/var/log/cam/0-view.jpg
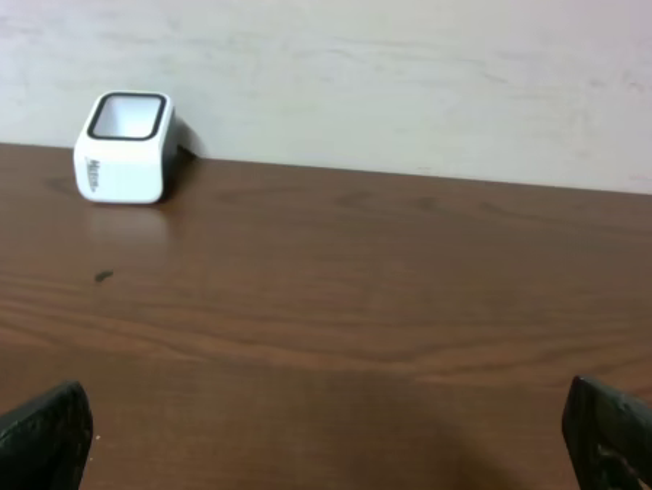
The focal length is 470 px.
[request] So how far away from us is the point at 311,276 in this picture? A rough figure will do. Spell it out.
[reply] Forty-one centimetres.
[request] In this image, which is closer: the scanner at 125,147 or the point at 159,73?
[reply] The scanner at 125,147.
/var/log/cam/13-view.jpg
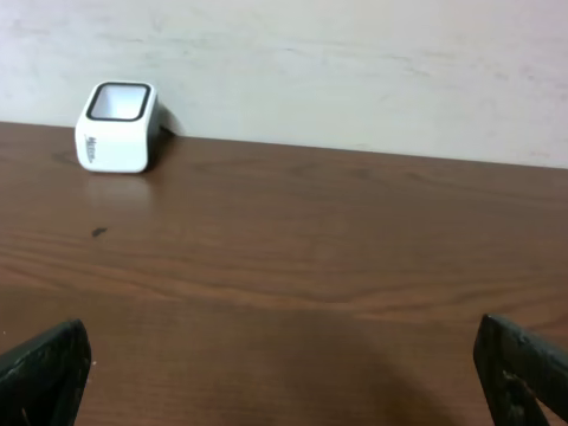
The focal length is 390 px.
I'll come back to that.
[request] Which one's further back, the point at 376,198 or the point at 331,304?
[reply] The point at 376,198.
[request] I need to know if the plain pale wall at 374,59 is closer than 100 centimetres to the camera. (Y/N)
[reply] Y.
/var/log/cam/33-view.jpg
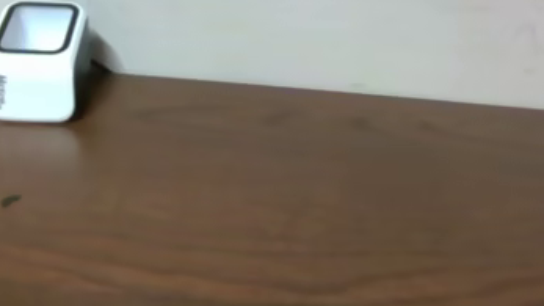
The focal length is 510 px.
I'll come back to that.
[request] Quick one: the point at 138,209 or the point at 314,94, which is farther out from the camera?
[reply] The point at 314,94.
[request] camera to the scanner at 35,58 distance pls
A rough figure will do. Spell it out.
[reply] Forty-six centimetres.
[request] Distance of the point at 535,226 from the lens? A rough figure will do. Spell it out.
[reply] Forty-one centimetres.
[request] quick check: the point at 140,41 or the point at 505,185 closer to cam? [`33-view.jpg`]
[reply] The point at 505,185.
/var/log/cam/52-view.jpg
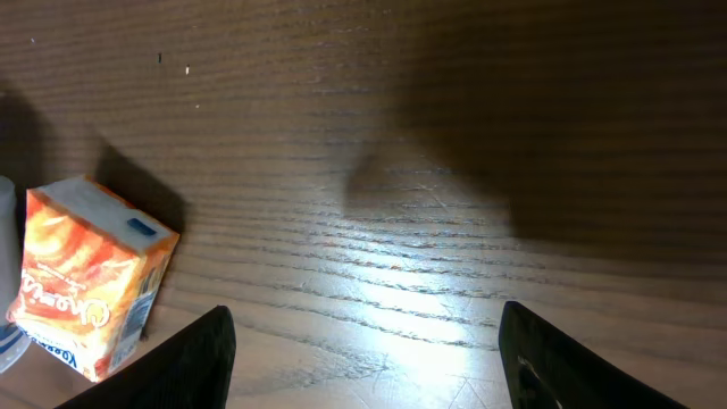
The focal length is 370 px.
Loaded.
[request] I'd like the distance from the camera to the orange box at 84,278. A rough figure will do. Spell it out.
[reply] Fourteen centimetres.
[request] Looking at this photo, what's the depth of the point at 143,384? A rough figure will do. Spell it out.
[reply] Six centimetres.
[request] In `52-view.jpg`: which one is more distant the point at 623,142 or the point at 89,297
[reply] The point at 89,297.
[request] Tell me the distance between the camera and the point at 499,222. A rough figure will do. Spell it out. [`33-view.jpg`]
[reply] Forty-one centimetres.
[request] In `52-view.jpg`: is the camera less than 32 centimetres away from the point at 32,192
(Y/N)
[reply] Y.
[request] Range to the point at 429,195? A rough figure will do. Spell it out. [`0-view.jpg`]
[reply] Fifty-six centimetres.
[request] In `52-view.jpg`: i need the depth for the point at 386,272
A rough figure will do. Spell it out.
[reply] Thirteen centimetres.
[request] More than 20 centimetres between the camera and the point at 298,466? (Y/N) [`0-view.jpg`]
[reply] Y.
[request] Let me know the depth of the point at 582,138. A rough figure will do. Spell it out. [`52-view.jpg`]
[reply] Eleven centimetres.
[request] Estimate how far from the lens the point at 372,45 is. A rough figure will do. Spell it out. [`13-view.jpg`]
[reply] Fifty-two centimetres.
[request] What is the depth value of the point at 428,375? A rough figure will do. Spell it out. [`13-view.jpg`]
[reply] Twenty-seven centimetres.
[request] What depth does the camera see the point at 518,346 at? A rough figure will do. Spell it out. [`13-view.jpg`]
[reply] Eight centimetres.
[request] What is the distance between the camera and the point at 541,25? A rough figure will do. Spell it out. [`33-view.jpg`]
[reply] Fifty-seven centimetres.
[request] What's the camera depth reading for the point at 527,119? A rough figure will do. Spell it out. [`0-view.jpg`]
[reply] Fifty-six centimetres.
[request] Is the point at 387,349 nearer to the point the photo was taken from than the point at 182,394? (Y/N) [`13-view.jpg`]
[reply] N.
